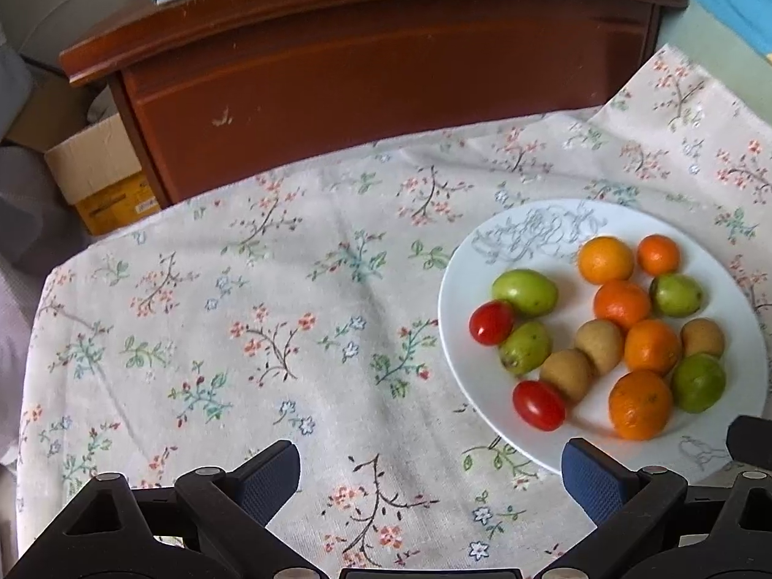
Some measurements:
> Which side edge of the image is the red cherry tomato located at x=538, y=403 close to, left or right?
right
> To slide the floral cloth located at x=269, y=308 away from the centre of the photo, which side of it should I push, left or right?
right
> To centre the floral cloth located at x=269, y=308 in the next shot, should the wrist yaw left or right?
left
